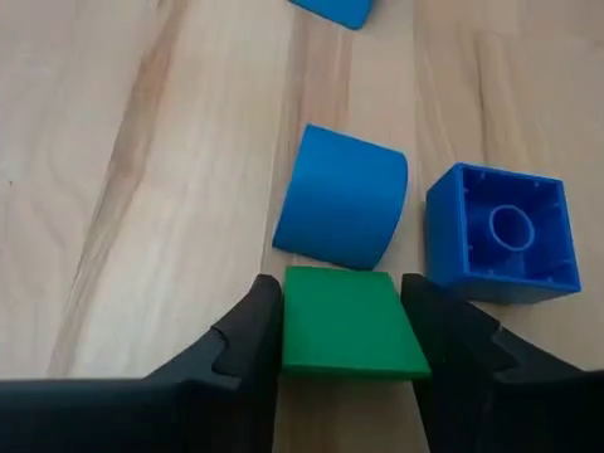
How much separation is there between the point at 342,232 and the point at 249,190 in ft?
0.097

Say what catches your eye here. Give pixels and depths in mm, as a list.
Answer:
- green block (345,322): 89 mm
- square blue block (505,235): 106 mm
- rounded blue block (341,198): 101 mm

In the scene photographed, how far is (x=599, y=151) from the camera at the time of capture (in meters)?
0.144

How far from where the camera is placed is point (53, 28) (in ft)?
0.396

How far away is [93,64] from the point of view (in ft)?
0.391

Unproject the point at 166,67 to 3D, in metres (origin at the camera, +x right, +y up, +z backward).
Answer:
(-0.041, 0.048, -0.123)

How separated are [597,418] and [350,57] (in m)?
0.124

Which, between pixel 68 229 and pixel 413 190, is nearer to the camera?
pixel 68 229

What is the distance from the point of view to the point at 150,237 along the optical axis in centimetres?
10.5

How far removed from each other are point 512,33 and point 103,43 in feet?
0.479

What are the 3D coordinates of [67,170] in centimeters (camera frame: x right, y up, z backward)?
(-6.3, 1.5, -10.7)

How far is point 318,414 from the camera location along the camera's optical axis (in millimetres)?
98

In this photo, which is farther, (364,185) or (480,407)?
(364,185)

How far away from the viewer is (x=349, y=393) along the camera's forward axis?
101 mm

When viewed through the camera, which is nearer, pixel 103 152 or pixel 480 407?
pixel 480 407

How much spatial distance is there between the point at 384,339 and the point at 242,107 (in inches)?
3.11

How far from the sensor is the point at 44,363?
0.091 metres

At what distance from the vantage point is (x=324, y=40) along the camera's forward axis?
5.43 inches
